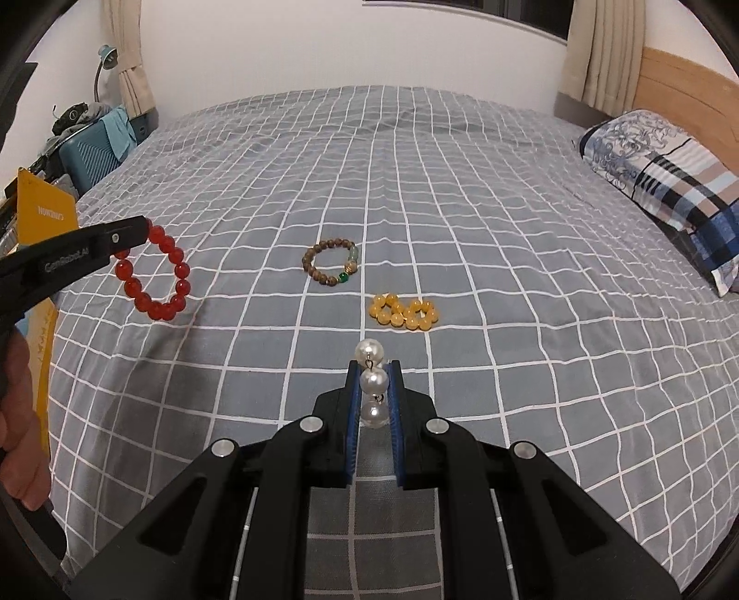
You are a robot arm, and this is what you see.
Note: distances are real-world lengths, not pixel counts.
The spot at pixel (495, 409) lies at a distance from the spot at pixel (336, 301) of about 15 centimetres.
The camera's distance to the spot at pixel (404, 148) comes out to 55 centimetres.
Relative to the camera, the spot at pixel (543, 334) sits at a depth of 21 centimetres.
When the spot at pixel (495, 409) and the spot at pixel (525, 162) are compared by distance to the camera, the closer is the spot at pixel (495, 409).
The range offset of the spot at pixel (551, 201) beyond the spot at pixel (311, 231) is 9 centimetres.
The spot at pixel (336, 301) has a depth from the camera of 23 centimetres.
